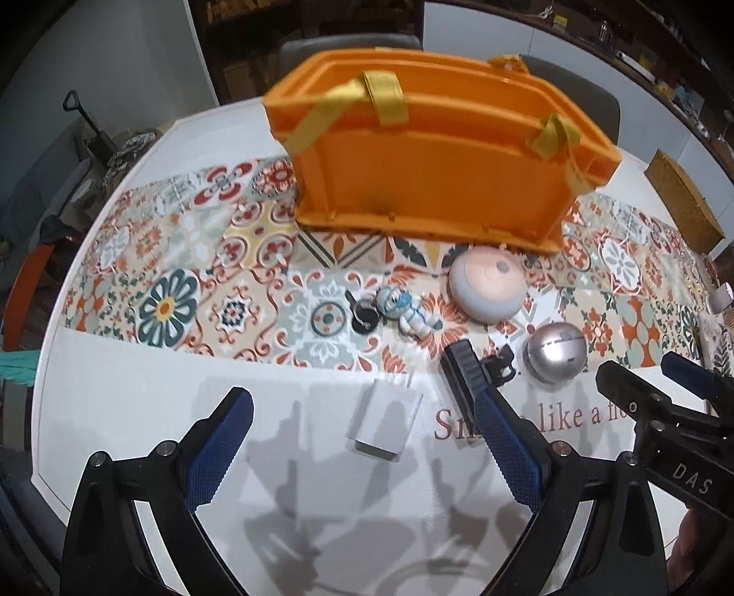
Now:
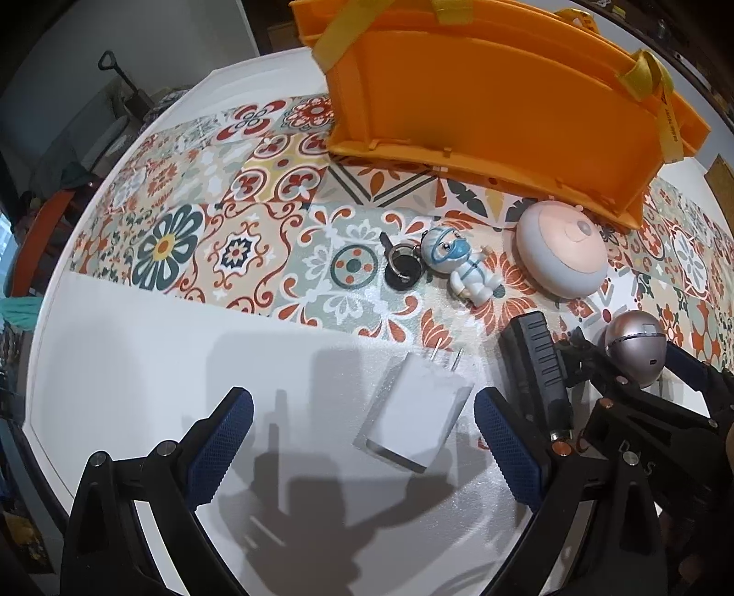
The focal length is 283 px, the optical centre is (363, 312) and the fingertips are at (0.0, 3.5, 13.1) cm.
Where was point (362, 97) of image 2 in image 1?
[322, 181]
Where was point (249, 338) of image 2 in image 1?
[255, 381]
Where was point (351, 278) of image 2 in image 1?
[327, 328]
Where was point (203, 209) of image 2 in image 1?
[196, 274]
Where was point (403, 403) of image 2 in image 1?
[376, 413]
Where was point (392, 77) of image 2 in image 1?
[345, 165]
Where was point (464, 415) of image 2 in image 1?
[419, 416]
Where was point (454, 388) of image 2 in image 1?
[410, 398]
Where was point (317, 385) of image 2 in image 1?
[313, 409]
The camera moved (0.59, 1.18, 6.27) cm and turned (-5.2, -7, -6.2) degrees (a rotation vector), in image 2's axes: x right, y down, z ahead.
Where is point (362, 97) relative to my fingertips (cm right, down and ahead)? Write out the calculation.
In image 1: (322, 181)
Lens distortion: too large to triangulate
Depth ≈ 15.3 cm
Right of the camera ≈ -0.1 cm
Down from the camera ≈ -14.7 cm
From the fingertips = (right, down, depth) - fingertips = (-0.1, -14.7, 15.3) - (0.0, 3.5, 13.1) = (-0.1, -18.2, 2.2) cm
Would closing now pinch that exact spot? no
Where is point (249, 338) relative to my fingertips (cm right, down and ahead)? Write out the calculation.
In image 1: (255, 381)
Lens distortion: too large to triangulate
Depth ≈ 16.9 cm
Right of the camera ≈ -7.3 cm
Down from the camera ≈ 1.7 cm
From the fingertips = (right, down, depth) - fingertips = (-7.3, 1.7, 16.9) - (0.0, 3.5, 13.1) = (-7.3, -1.8, 3.8) cm
Would closing now pinch that exact spot? no
